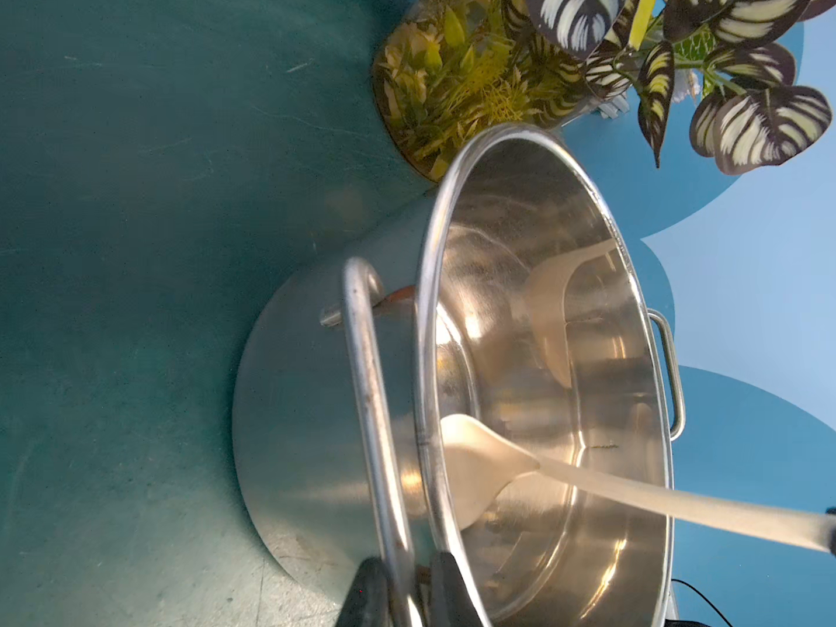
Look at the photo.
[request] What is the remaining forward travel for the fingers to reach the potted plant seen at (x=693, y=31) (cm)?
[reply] 20.0 centimetres
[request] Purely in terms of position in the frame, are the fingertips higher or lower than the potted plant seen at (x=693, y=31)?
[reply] lower
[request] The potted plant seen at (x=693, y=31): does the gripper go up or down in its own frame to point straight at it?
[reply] up
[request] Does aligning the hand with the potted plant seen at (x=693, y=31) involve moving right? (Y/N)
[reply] Y
